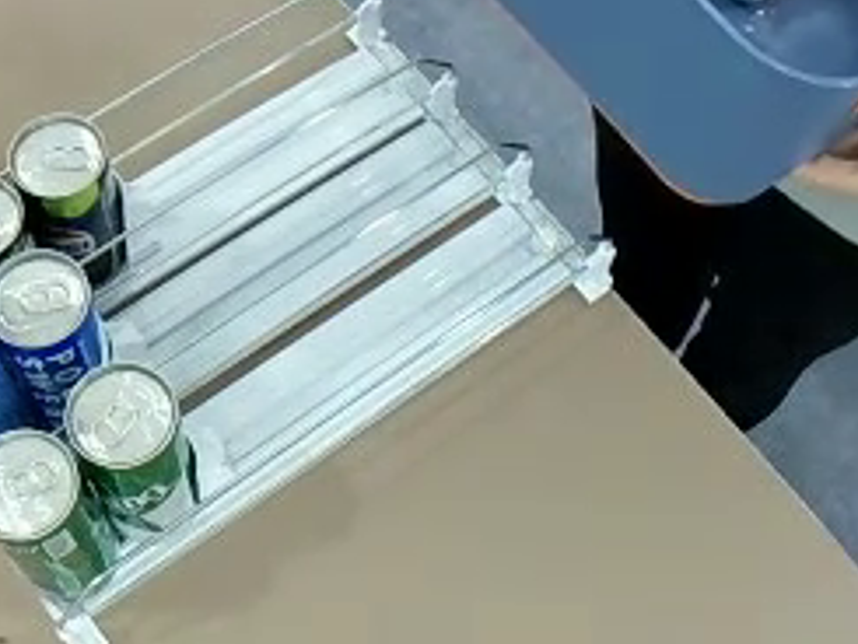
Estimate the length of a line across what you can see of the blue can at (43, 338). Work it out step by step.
Actual size: about 4.8 cm
Endpoints: (8, 361), (94, 307)
Apparent size = sqrt((94 - 8)^2 + (361 - 307)^2) = 102 px
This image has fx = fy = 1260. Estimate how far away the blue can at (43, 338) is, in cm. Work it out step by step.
Depth = focal length * actual size / apparent size = 1260 * 4.8 / 102 = 59.3 cm
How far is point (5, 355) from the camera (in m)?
0.583
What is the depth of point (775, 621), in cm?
68.5
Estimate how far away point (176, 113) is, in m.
0.787
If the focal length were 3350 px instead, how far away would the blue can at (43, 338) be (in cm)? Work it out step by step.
Depth = focal length * actual size / apparent size = 3350 * 4.8 / 102 = 157.6 cm
